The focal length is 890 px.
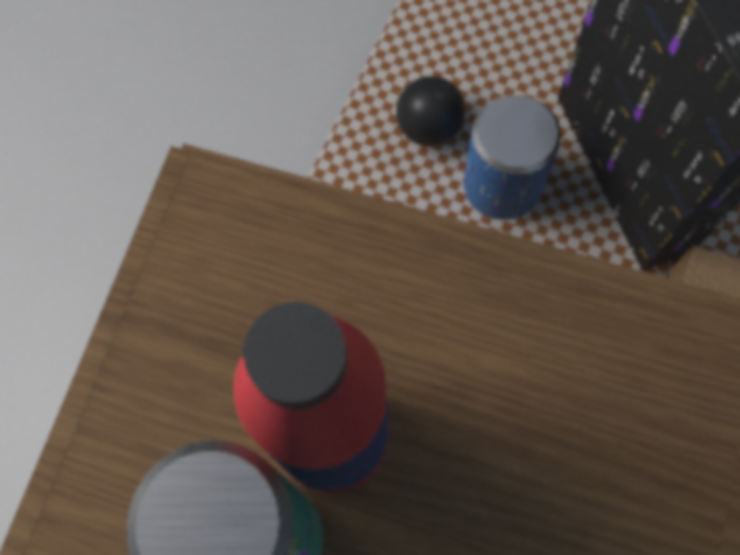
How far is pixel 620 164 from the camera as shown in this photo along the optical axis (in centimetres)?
78.4

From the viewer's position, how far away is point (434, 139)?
82.6 centimetres

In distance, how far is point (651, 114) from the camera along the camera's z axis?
0.695 m

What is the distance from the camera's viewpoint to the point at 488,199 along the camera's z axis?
0.803m

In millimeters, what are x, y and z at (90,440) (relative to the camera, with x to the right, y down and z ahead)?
(-133, 78, 417)

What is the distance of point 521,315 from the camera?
431 millimetres

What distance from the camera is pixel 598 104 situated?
2.585 ft

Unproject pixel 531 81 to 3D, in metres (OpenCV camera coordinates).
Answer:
(0.160, -0.194, 0.887)

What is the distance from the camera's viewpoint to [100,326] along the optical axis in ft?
1.425

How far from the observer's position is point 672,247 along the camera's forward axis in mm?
775

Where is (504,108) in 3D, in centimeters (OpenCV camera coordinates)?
(11.4, -14.3, 75.4)

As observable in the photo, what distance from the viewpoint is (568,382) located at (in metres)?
0.420
